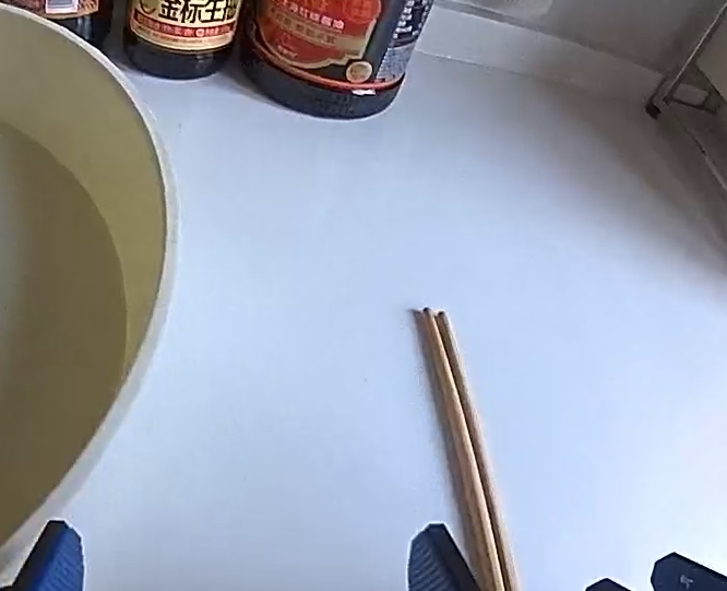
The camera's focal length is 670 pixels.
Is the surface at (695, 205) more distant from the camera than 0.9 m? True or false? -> False.
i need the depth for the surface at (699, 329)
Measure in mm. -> 397
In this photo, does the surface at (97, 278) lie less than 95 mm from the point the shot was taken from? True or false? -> False.
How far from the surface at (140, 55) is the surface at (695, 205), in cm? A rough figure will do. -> 43
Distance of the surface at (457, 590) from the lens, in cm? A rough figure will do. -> 10
